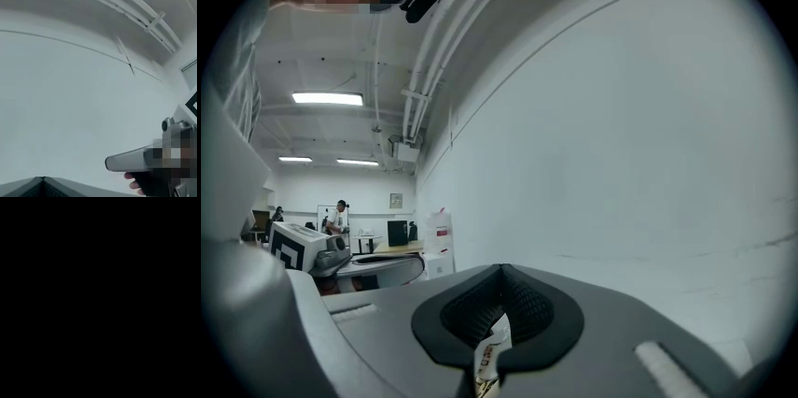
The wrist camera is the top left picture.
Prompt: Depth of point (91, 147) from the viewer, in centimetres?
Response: Looks like 68.7 centimetres.

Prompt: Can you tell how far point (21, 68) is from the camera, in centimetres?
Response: Its depth is about 63.1 centimetres.

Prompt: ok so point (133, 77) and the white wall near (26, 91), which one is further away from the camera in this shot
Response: Point (133, 77) is more distant.

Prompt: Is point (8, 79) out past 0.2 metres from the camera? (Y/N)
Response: Y

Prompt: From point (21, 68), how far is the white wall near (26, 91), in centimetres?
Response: I'd say 17.1 centimetres.

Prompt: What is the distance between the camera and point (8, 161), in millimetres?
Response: Roughly 371 millimetres from the viewpoint.

